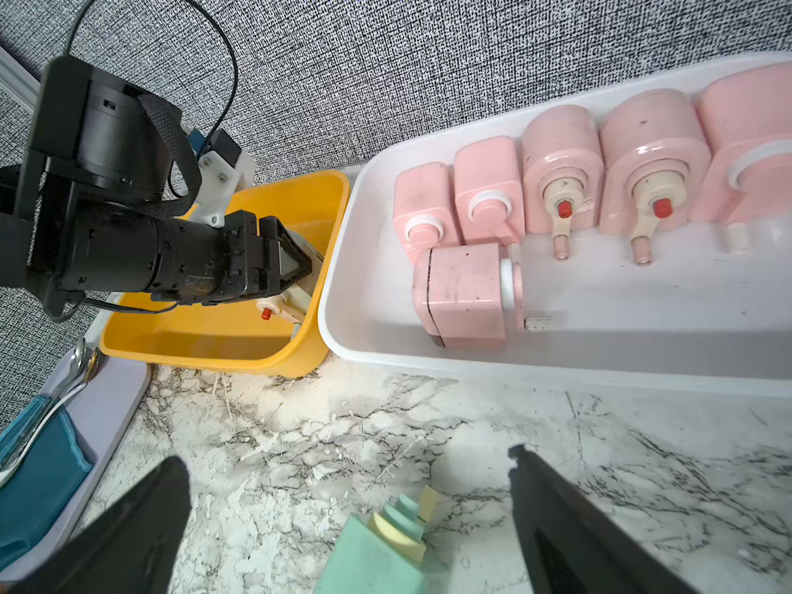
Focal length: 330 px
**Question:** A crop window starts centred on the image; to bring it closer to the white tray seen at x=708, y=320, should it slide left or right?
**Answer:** Right.

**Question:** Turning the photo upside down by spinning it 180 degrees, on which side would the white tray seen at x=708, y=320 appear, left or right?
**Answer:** Left.

